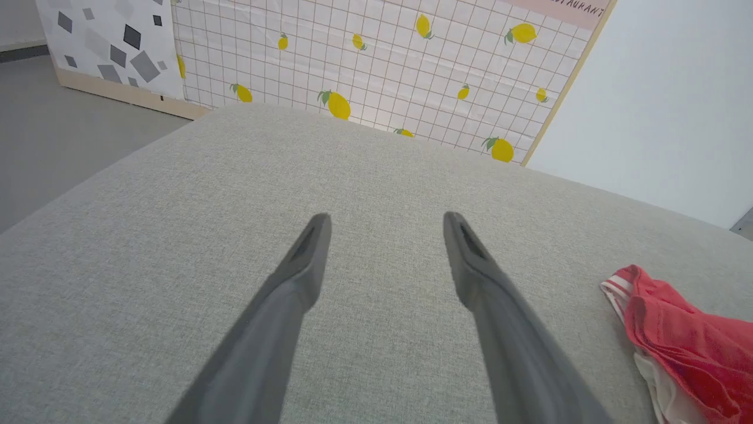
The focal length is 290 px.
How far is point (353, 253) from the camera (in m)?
0.247
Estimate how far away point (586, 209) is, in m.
0.404
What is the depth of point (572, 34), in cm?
78.1
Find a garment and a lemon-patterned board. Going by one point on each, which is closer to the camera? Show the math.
Garment: pixel (680, 331), depth ~ 21.7 cm
Lemon-patterned board: pixel (445, 74), depth ~ 87.9 cm
Comparison: 21.7 < 87.9
Closer to the camera: garment
